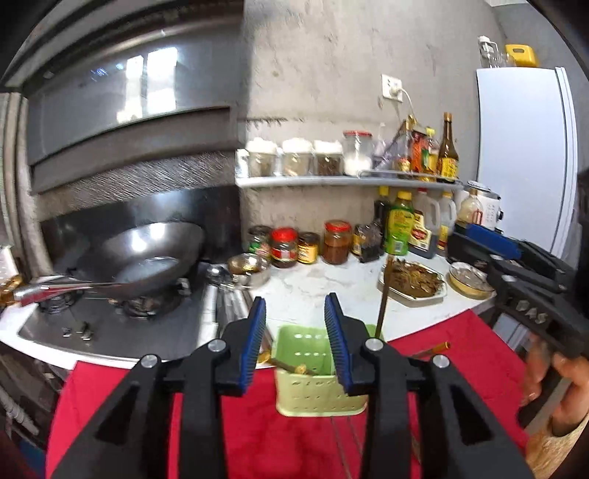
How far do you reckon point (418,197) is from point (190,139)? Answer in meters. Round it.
Roughly 0.79 m.

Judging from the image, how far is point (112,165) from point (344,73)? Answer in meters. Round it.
About 0.78 m.

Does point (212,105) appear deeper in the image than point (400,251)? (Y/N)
N

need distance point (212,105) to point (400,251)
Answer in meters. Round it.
My estimate is 0.79 m.

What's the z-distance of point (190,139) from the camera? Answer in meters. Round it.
Around 0.54 m.

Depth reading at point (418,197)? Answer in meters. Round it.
Point (418,197) sits about 0.75 m away.

